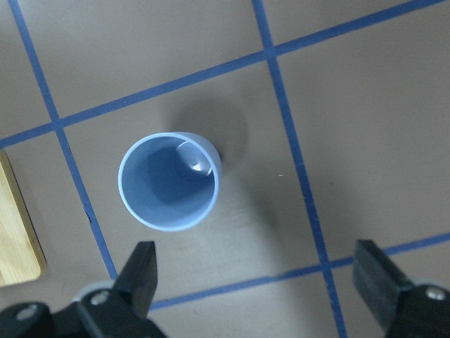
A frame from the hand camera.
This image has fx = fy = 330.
[request] how far forward must the claw go to be level with the cup at (169, 172)
Measure in centimeters.
[reply] approx. 19.0 cm
[request] Please report the left/right offset of the cup at (169, 172) from the gripper. Measure in centimeters.
[reply] 8.0 cm left
